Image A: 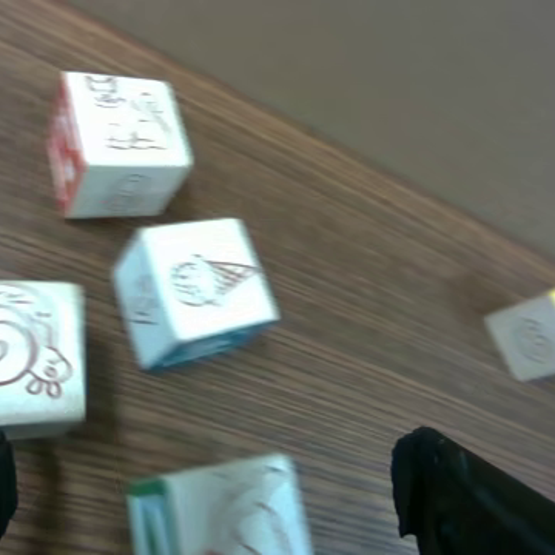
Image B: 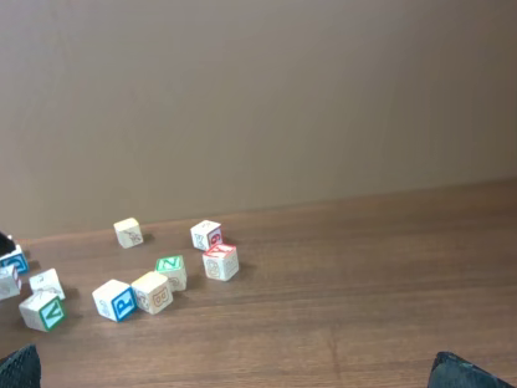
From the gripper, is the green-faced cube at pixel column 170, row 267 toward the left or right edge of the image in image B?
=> left
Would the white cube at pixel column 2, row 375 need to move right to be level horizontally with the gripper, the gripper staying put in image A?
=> yes
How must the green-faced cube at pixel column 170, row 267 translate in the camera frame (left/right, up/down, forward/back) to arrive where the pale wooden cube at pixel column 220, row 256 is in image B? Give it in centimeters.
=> 5.6 centimetres right, 1.2 centimetres up, 0.8 centimetres forward
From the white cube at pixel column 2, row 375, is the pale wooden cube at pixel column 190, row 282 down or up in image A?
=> up
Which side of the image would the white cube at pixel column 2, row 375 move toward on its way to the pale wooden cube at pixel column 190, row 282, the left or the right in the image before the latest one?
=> right
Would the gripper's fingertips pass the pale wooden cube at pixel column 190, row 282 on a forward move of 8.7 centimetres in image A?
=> yes
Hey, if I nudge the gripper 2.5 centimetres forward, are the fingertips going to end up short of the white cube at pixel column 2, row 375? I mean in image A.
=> no
